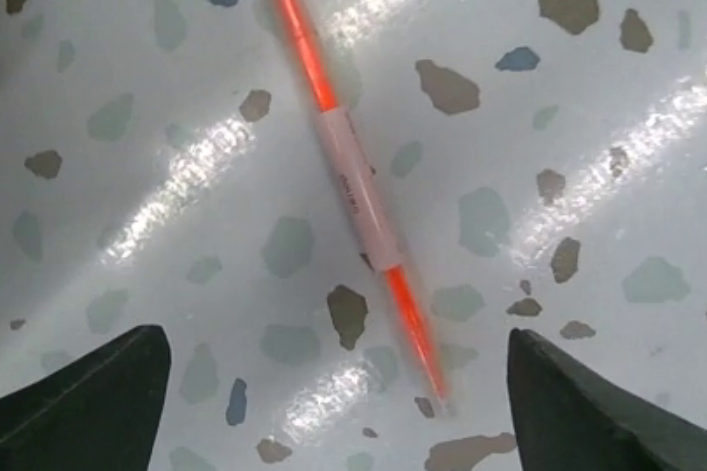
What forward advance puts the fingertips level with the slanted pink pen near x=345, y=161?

6.6 cm

